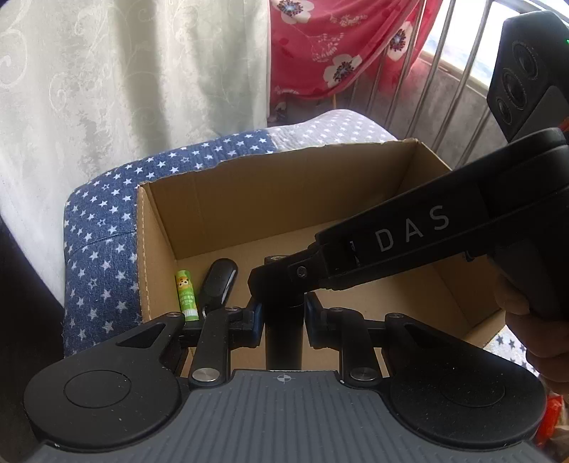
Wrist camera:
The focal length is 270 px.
[request] Not the pixel distance, the real one: how far is the point @ (218, 281) from the red floral cloth @ (331, 46)?
[reply] around 47.9 in
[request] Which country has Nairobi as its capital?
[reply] Kenya
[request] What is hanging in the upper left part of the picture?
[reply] A white patterned curtain
[request] which is nearer, the white curtain @ (125, 89) or the surface at (191, 130)
[reply] the white curtain @ (125, 89)
[request] What is the depth value of the point @ (218, 281)?
[reply] around 10.1 in
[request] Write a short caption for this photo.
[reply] Black gripper reaching into an open cardboard box
[request] Distance from the metal railing @ (437, 61) to the surface at (126, 310)?
[reply] around 49.7 in
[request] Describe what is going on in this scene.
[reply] A black gripper marked DAS reaches into an open cardboard box that holds a few small items, including a green and yellow one and a black one. The box rests on fabric printed with stars, and a hand is visible at the right. Behind it are a pale curtain, a red floral cloth and metal bars by a bright window.
